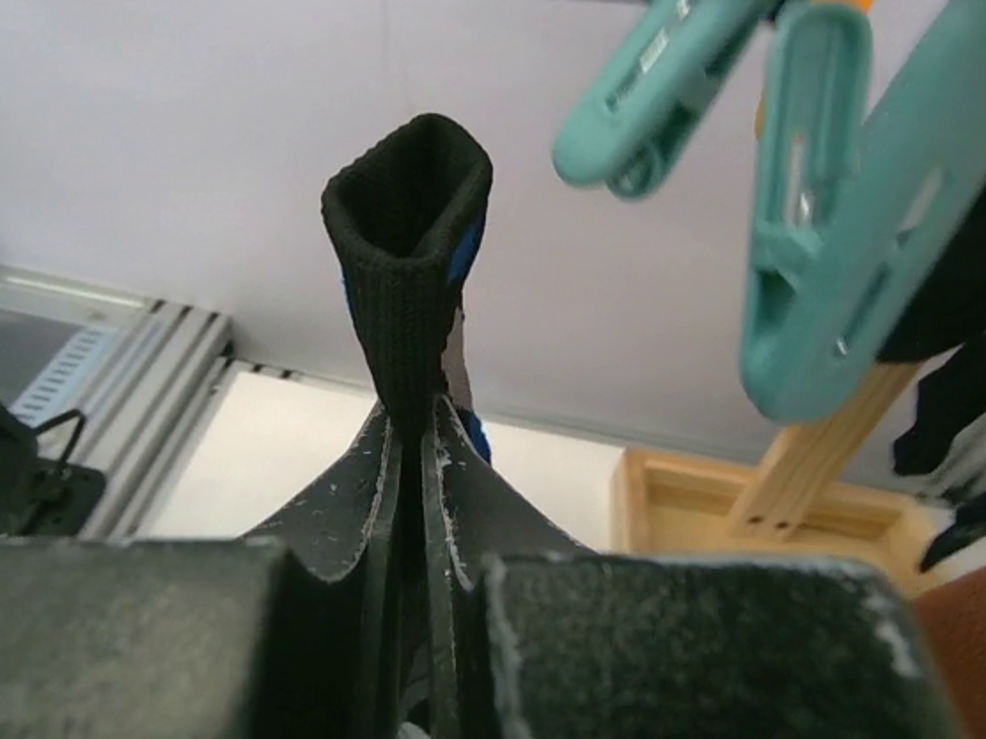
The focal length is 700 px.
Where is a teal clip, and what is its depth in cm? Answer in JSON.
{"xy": [630, 128], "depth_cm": 11.8}
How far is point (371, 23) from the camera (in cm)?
50.1
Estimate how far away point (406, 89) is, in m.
0.53
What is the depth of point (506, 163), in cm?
55.1
